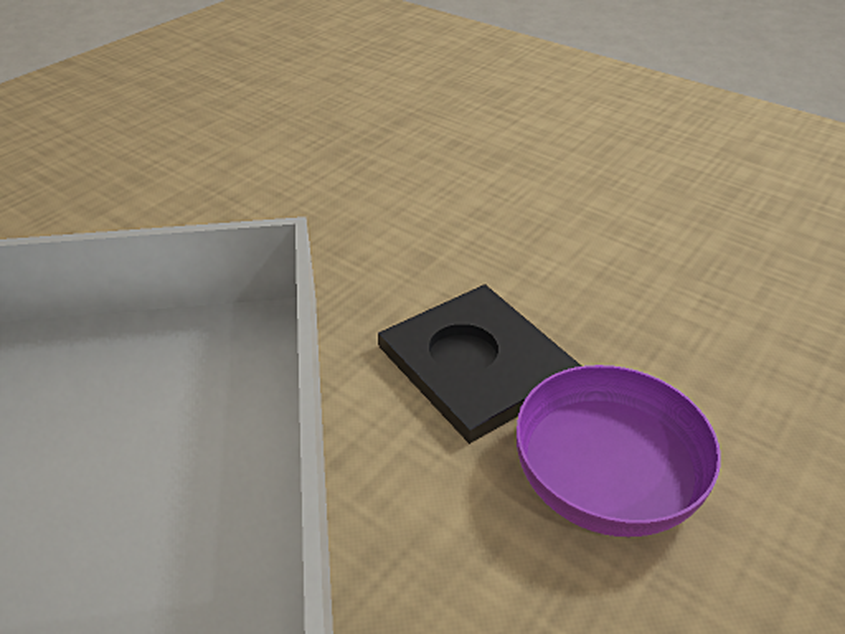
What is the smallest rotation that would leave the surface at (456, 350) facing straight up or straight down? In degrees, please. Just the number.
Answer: 0
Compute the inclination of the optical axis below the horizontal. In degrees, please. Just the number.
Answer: 42
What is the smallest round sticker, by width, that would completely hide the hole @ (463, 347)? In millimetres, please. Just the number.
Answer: 35
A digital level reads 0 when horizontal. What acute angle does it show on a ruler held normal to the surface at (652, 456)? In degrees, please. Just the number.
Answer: 90
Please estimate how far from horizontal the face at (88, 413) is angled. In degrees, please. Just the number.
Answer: 0
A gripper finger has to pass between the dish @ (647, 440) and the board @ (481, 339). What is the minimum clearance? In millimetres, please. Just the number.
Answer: 6
